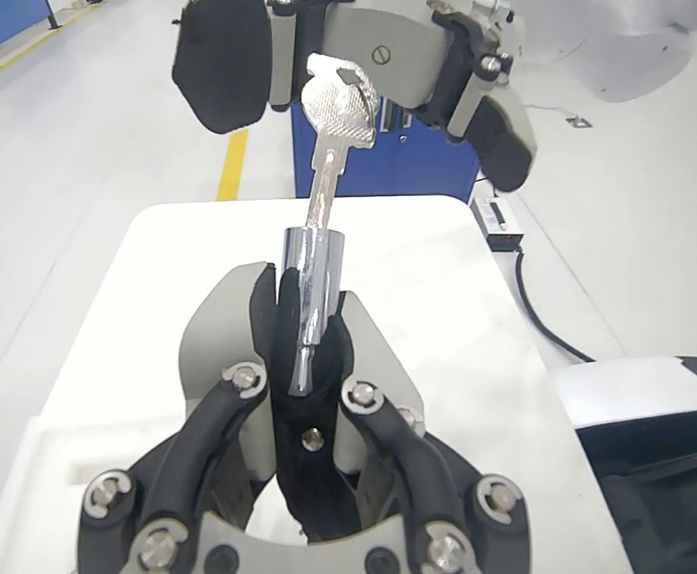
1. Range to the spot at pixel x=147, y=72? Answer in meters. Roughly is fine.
2.82 meters
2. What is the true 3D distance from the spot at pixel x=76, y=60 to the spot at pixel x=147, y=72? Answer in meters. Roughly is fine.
0.91 meters
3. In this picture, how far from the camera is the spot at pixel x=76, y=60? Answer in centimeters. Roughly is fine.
305 centimeters
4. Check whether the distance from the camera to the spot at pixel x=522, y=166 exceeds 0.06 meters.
yes
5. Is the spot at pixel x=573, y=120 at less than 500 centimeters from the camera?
yes
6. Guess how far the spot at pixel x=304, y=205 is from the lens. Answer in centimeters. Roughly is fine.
68 centimeters
